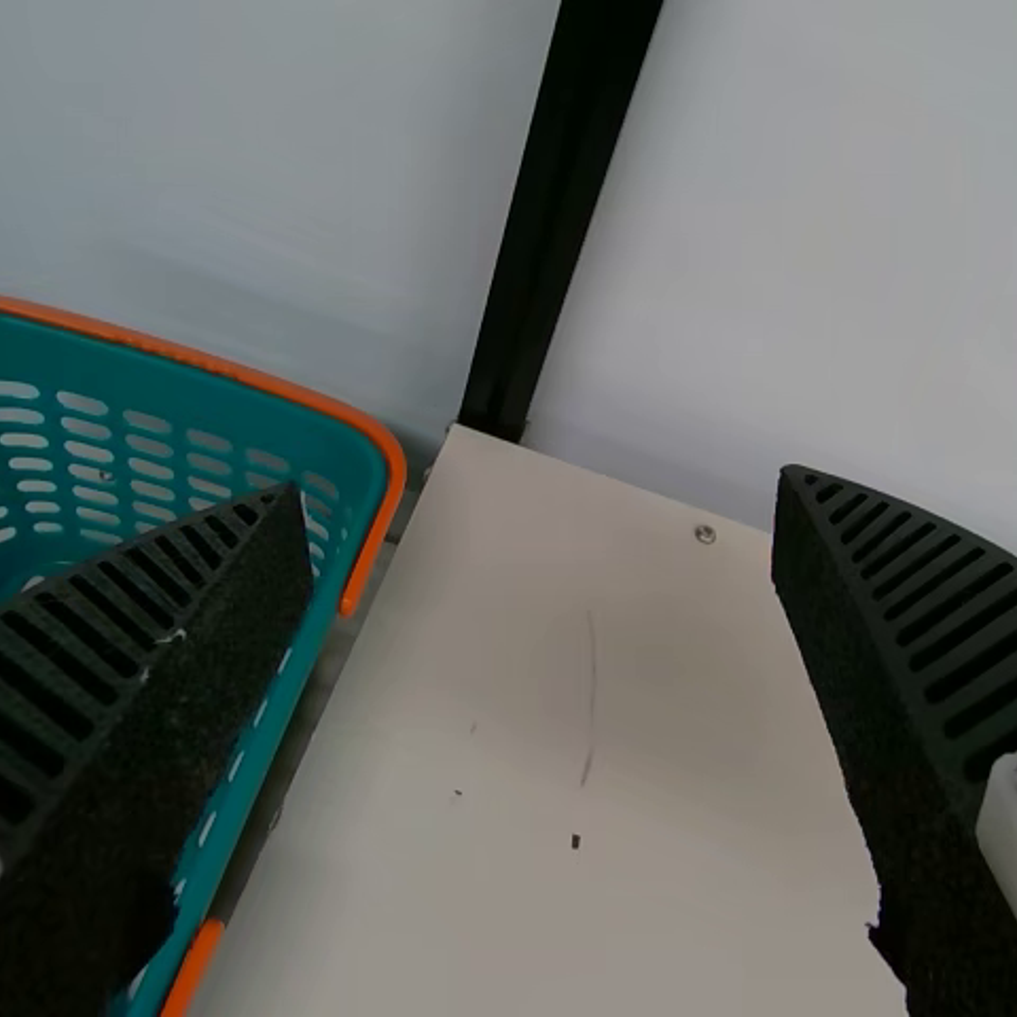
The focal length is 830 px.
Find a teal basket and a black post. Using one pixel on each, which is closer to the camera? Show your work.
Teal basket: pixel (77, 439), depth ≈ 49.0 cm
Black post: pixel (598, 43), depth ≈ 38.0 cm
Depths: 38.0 < 49.0
Closer to the camera: black post
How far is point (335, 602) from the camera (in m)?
0.371
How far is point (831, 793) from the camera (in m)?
0.459
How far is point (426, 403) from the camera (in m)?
0.600
